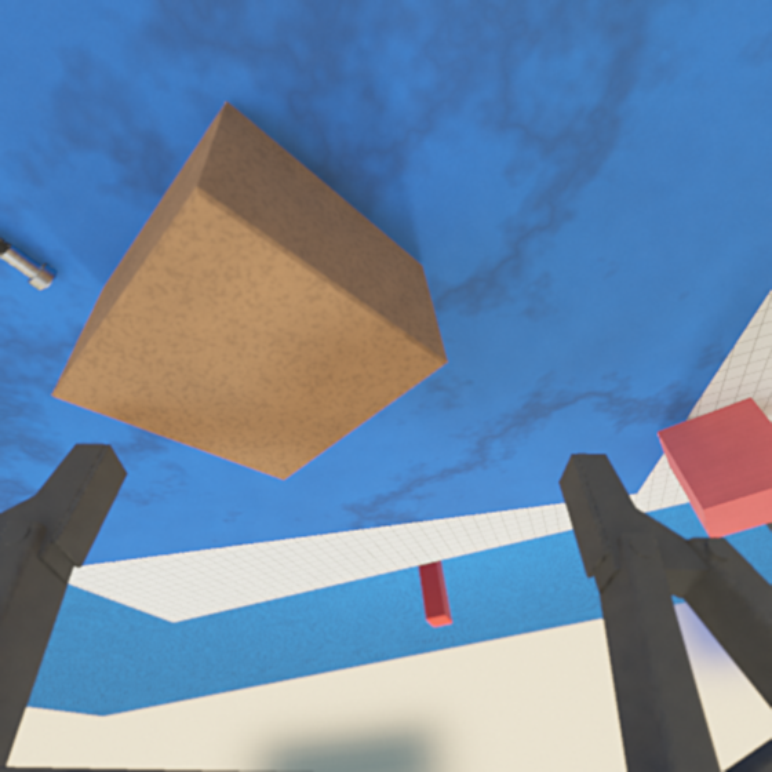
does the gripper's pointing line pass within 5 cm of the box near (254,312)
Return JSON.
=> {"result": true}
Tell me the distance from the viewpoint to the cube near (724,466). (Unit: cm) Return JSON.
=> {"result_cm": 22.1}
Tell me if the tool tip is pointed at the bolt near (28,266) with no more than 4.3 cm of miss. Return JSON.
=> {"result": false}
